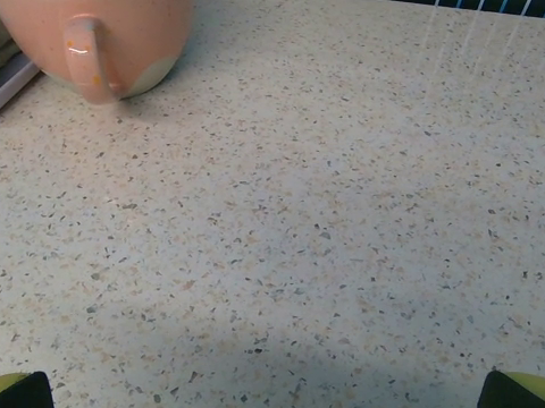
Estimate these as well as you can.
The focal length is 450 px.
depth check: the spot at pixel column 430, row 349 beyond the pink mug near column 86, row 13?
No
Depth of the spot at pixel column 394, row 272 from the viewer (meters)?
Around 0.206 m
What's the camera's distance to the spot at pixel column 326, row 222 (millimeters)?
Around 226 mm
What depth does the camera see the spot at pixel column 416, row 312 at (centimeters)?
Around 19.3 cm
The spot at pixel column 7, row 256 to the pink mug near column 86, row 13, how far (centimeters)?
Around 12.6 cm
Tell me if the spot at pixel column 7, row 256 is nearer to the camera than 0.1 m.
No
